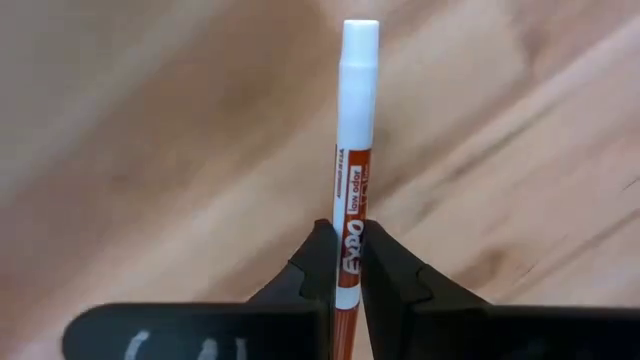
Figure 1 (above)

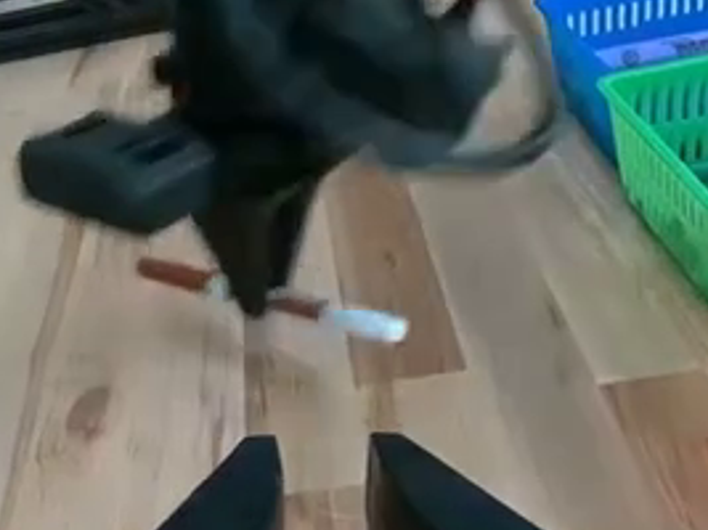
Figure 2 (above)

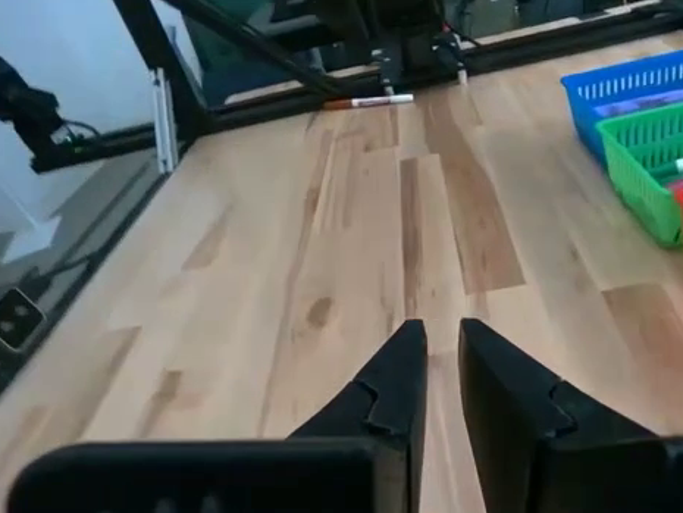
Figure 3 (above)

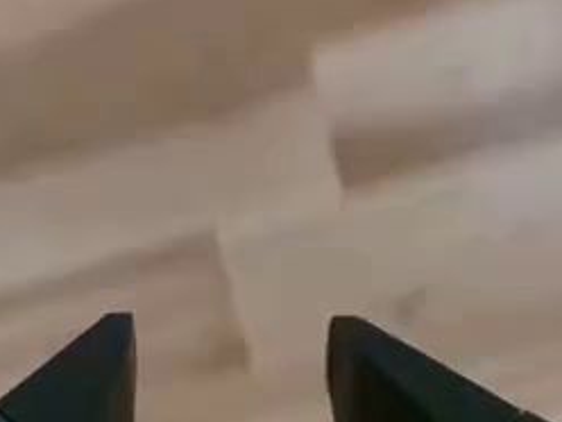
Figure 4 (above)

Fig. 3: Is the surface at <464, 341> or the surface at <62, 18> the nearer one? the surface at <464, 341>
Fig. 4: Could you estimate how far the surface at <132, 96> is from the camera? 22.0 centimetres
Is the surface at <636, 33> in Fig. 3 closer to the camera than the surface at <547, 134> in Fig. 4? nope
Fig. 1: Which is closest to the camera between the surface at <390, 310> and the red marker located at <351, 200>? the surface at <390, 310>
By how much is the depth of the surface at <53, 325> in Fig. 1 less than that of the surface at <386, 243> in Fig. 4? 10.8 centimetres
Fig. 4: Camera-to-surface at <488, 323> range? 23.9 centimetres
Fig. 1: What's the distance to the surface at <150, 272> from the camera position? 12.3 centimetres
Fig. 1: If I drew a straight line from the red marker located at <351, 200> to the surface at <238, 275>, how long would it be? 6.7 centimetres
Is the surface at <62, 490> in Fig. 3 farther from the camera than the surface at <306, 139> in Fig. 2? nope
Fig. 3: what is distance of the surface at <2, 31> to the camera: 248.2 centimetres
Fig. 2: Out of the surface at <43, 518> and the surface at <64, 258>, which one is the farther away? the surface at <64, 258>
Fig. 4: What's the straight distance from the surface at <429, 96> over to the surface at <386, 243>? 4.6 centimetres
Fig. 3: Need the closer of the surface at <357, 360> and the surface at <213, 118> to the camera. the surface at <357, 360>
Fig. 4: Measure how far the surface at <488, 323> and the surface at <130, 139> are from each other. 12.5 centimetres
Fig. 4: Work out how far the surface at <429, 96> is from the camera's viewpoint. 22.9 centimetres
